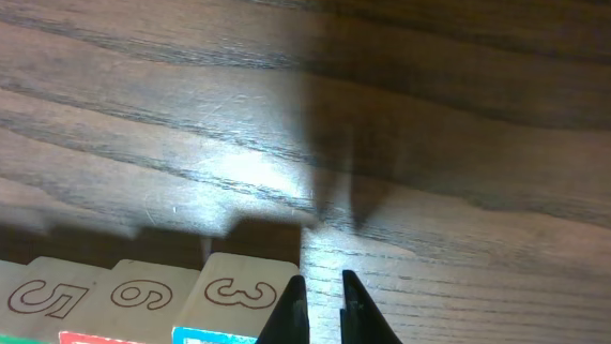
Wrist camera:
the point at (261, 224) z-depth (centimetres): 10.9
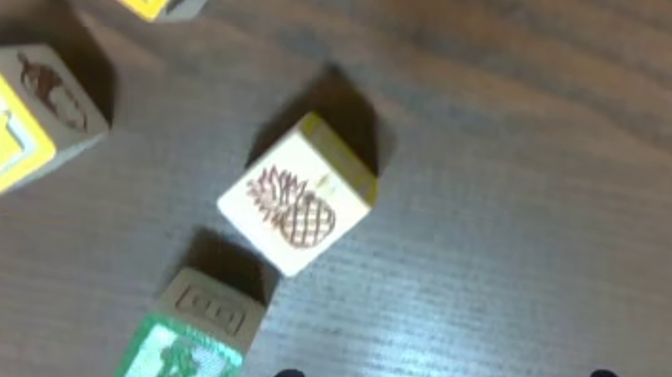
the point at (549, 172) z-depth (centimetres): 18.7
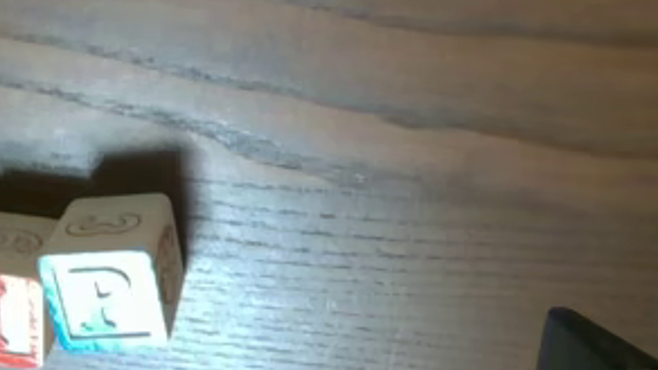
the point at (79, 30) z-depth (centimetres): 18.3
